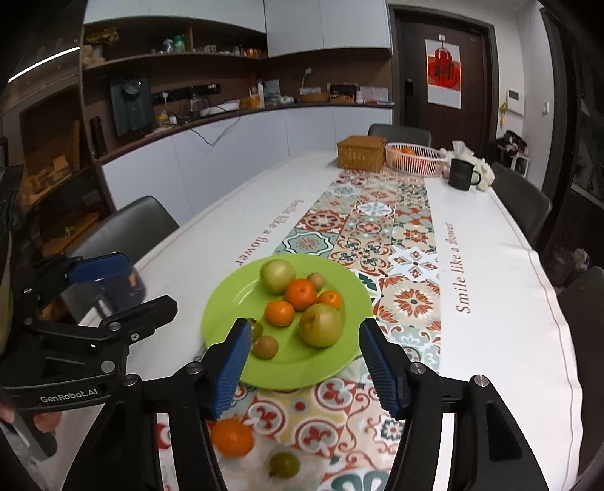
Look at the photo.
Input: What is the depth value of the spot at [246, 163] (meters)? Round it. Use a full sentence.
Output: The camera sees the spot at [246, 163] at a depth of 1.41 meters.
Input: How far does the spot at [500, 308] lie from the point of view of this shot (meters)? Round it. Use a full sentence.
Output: From where the picture was taken, the spot at [500, 308] is about 0.26 meters away.
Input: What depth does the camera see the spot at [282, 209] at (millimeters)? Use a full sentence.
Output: The camera sees the spot at [282, 209] at a depth of 556 millimeters.
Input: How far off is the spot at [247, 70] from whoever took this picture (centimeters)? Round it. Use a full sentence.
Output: In this image, the depth of the spot at [247, 70] is roughly 161 centimeters.
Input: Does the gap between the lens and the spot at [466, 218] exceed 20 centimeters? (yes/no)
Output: Yes.
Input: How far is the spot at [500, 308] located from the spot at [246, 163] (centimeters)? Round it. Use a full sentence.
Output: Between the spot at [500, 308] and the spot at [246, 163], the distance is 152 centimeters.
